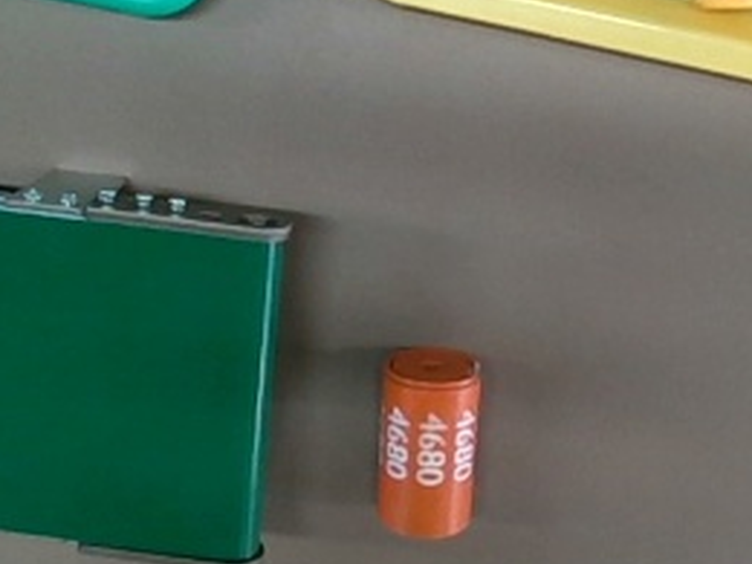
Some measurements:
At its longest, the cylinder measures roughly 3.5 inches.
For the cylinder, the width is 1.7 inches.
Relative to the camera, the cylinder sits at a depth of 19.9 inches.
